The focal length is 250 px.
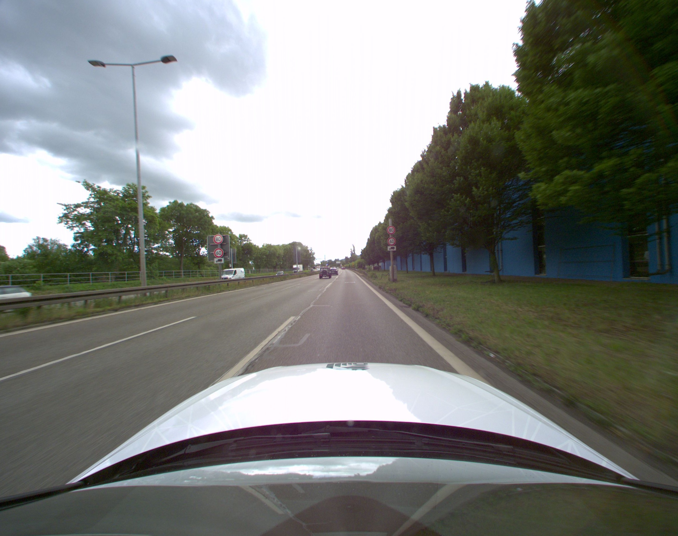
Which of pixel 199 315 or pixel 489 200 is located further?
pixel 489 200

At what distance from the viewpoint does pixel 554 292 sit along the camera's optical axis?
10151 millimetres

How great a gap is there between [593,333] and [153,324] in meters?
10.4

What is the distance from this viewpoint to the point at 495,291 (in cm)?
1135

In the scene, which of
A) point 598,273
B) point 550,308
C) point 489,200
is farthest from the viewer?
point 598,273

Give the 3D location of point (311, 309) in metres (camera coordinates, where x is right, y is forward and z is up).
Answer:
(-1.22, 9.47, -1.57)

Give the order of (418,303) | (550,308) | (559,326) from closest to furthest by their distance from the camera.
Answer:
(559,326) < (550,308) < (418,303)

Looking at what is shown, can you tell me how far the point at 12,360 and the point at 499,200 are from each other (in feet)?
57.8

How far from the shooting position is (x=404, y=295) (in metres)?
12.6

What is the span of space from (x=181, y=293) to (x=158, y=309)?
437 cm

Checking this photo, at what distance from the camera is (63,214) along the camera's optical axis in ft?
99.9

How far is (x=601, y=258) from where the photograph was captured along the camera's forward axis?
49.7 feet

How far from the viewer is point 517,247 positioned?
2260 cm

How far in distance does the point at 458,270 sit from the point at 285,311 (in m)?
31.5

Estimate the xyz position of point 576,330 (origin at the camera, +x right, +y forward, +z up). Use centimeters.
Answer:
(458, 498, -124)

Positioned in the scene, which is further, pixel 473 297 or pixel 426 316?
pixel 473 297

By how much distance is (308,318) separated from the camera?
769cm

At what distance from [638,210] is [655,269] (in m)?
10.5

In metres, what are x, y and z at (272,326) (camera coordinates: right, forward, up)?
(-1.89, 6.76, -1.57)

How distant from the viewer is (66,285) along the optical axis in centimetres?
2676

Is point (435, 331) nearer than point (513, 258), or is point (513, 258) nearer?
point (435, 331)

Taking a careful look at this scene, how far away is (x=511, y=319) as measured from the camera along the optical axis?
6223 mm

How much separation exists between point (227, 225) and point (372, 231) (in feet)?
120
